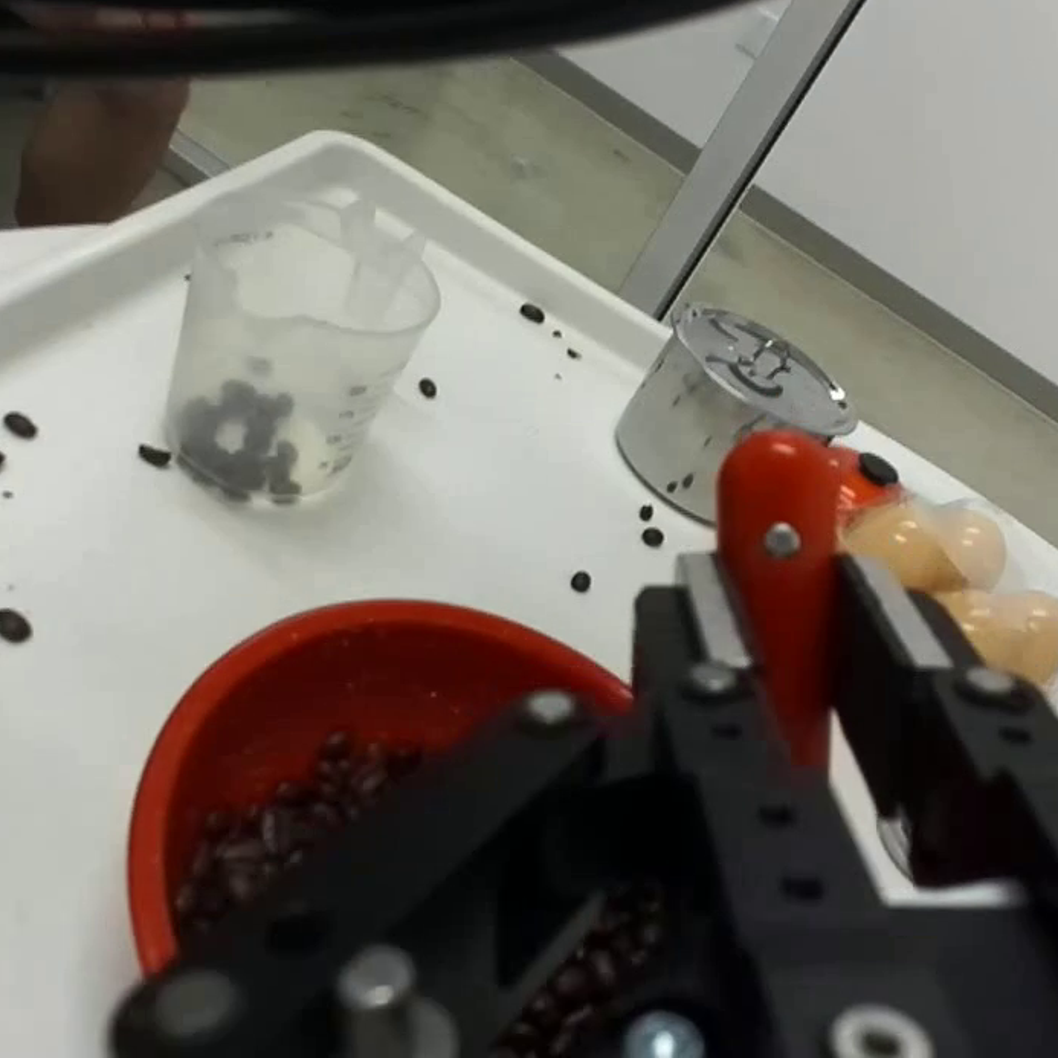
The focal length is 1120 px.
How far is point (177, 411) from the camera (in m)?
0.380
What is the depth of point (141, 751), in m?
0.300
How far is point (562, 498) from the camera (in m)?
0.478
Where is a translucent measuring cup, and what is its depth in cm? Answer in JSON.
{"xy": [304, 364], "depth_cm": 34.9}
